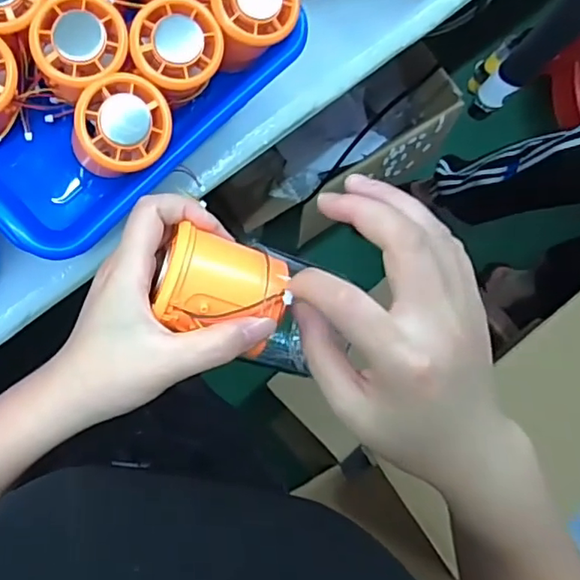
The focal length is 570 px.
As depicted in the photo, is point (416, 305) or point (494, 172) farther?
point (494, 172)

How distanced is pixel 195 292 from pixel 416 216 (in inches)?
3.94

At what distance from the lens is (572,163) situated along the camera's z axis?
1151mm

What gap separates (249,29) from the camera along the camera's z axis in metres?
0.343

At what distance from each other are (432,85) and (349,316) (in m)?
0.953

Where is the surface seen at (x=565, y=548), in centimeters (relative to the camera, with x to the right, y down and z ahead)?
(12.7, 12.4, 32.6)

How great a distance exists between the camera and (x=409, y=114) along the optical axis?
3.724ft

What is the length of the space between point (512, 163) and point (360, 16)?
63.8cm

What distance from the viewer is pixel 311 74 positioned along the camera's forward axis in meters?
0.560

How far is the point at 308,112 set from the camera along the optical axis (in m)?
0.559

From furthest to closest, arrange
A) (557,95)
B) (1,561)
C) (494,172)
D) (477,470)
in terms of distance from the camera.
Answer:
(557,95), (494,172), (477,470), (1,561)

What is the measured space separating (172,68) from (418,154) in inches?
33.39

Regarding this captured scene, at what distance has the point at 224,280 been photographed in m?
0.259

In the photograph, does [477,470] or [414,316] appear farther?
[477,470]

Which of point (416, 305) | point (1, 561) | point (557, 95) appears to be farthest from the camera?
point (557, 95)

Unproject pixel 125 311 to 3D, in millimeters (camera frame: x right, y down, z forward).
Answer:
(-75, 9, 245)

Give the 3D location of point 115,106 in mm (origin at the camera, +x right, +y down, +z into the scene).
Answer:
(-102, -109, 310)

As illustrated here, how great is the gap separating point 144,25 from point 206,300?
0.599ft

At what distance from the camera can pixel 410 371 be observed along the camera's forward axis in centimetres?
23.6

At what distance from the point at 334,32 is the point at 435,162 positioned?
75.7cm

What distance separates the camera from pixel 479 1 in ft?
2.084

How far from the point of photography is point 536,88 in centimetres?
147.8

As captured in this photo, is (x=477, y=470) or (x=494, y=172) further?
(x=494, y=172)
